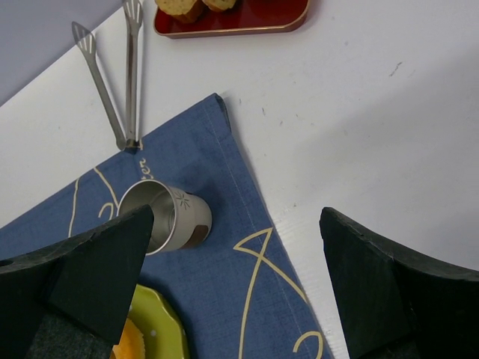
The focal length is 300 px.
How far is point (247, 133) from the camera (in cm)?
36.5
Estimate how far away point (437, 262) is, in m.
0.079
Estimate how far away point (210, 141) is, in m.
0.369
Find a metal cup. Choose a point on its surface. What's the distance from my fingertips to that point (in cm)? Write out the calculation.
Where the fingertips would meet: pixel (235, 214), depth: about 14.9 cm
Metal cup: pixel (166, 216), depth: about 34.9 cm
Ahead = object depth - fingertip depth = 34.9 - 14.9 = 20.0 cm
Right of the fingertips: about -8.9 cm
Down from the fingertips: about 2.7 cm
Distance = sqrt(ahead^2 + right^2 + down^2) = sqrt(20.0^2 + (-8.9)^2 + 2.7^2) = 22.1 cm
